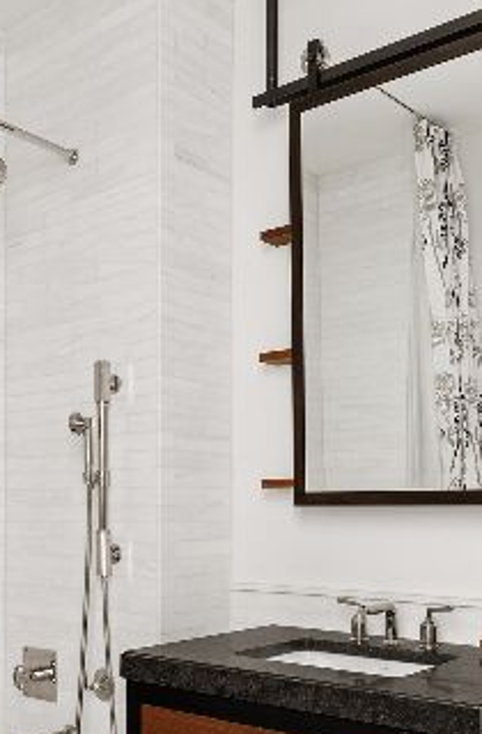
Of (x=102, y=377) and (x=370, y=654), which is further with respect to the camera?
(x=102, y=377)

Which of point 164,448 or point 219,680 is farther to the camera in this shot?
point 164,448

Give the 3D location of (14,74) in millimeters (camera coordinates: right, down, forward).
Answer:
(-696, -888, 3017)

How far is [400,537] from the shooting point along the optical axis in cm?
218

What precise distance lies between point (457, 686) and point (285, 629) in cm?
80

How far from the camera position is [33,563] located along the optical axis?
2.73m

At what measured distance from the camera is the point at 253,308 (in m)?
2.61

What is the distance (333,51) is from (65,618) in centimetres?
174

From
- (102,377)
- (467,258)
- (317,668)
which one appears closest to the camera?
(317,668)

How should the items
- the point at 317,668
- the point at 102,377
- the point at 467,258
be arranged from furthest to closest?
the point at 102,377, the point at 467,258, the point at 317,668

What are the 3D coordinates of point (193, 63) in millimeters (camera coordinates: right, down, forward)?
(-122, -815, 2633)

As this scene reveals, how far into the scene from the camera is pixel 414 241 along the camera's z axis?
2194 millimetres

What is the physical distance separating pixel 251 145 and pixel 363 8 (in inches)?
18.3

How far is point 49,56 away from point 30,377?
3.15ft

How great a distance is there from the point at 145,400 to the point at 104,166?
0.69 metres

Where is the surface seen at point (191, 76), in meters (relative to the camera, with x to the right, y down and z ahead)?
(-0.13, -0.78, 2.62)

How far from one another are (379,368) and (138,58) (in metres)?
1.10

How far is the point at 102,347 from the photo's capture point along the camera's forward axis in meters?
2.59

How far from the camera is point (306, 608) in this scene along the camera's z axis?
2321mm

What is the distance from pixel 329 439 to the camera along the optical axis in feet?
7.55

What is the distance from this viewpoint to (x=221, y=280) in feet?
8.66

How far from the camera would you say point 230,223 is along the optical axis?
8.85ft
